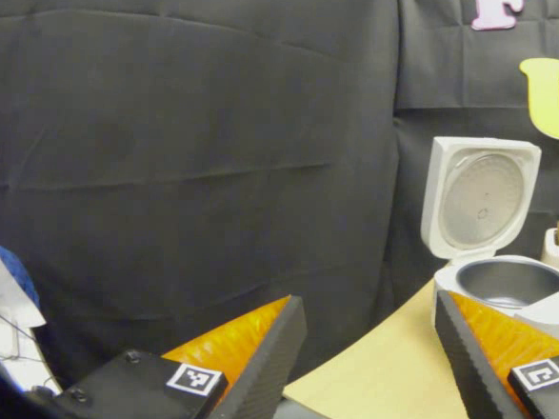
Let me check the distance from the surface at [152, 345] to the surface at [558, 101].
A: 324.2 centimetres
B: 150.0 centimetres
B
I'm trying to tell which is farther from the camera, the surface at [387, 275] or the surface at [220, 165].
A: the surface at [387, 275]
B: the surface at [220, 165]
A
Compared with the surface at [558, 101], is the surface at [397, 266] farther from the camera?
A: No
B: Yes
B
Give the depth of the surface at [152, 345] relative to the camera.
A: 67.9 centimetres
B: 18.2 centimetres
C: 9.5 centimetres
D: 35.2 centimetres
A
